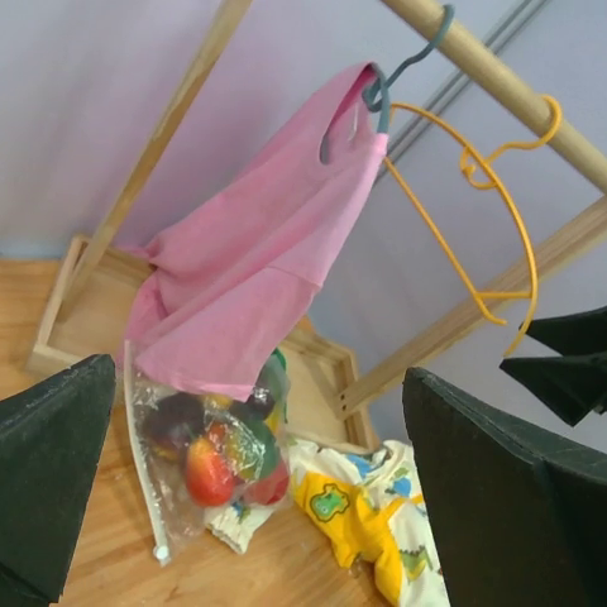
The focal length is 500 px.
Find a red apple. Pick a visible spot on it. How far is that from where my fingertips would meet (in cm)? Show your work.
Where the fingertips would meet: at (255, 369), depth ≈ 14.9 cm
Red apple: at (209, 477), depth ≈ 57.7 cm
Forward = object depth - fingertip depth = 57.7 - 14.9 = 42.8 cm
Right of the fingertips ≈ -5.7 cm
Down from the fingertips ≈ 18.0 cm
Total distance = √(forward² + right² + down²) = √(42.8² + (-5.7)² + 18.0²) = 46.8 cm
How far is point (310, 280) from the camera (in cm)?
42.5
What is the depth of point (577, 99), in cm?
75.7
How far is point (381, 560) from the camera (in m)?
0.699
